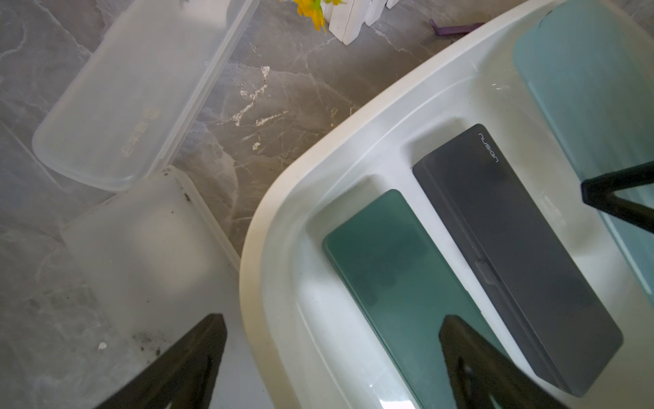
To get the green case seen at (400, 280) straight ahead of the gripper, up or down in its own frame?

Go down.

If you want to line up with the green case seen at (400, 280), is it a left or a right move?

The green case seen at (400, 280)? right.

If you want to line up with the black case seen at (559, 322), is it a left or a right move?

The black case seen at (559, 322)? right.

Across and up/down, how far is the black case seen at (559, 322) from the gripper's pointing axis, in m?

Move the gripper 0.18 meters to the right and 0.07 meters down.

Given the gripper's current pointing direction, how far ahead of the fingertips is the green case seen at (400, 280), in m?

Estimated 0.06 meters.

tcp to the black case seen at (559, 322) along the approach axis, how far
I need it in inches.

I'd say 2 inches.

